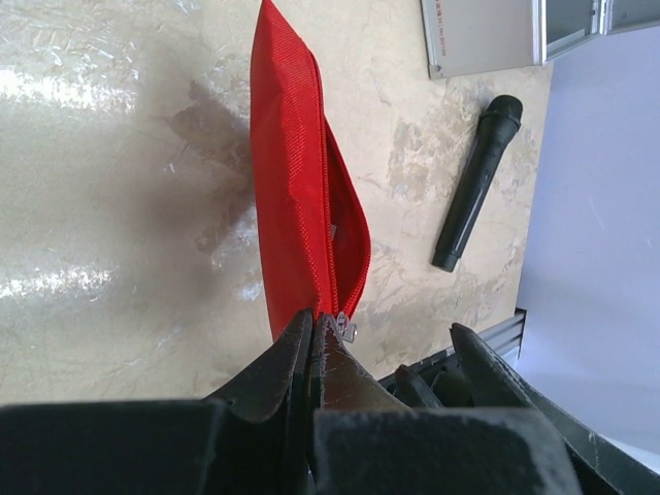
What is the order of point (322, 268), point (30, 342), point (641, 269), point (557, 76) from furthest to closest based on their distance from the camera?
point (557, 76), point (641, 269), point (30, 342), point (322, 268)

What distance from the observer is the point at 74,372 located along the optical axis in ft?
0.824

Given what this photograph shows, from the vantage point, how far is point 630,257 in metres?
0.618

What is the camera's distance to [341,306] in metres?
0.166

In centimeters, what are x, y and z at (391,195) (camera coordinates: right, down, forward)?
(5.8, -5.9, 42.8)

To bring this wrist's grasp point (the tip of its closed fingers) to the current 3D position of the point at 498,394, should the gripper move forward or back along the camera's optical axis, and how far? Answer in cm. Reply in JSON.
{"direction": "forward", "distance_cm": 4.0}

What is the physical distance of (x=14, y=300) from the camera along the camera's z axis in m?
0.223

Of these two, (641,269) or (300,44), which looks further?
(641,269)

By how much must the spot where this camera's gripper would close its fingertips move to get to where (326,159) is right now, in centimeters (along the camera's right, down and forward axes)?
(0.4, -6.6, 3.5)

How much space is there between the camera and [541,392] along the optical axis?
737mm

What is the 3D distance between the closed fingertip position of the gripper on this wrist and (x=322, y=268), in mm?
19

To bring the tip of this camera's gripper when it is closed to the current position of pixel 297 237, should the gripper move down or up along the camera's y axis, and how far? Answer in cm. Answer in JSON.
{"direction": "up", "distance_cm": 2.9}

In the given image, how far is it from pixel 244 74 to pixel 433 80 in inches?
9.36

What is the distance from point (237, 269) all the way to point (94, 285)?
0.330 feet

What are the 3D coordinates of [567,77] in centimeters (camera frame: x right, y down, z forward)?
(38.0, -28.5, 65.4)

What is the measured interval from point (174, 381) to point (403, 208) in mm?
286

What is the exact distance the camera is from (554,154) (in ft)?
2.226

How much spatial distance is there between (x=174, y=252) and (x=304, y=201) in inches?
6.15

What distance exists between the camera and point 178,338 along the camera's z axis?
29.5cm

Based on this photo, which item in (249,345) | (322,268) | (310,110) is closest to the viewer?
(322,268)

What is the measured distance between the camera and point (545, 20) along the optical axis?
0.337 metres

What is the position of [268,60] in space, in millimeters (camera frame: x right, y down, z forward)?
(-33, -93, 196)

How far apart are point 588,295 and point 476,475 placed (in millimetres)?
759

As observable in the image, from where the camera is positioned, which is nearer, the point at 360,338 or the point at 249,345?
the point at 249,345

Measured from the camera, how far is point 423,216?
477 mm

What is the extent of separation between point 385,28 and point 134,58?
9.28 inches

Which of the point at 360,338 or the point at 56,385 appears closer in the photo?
the point at 56,385
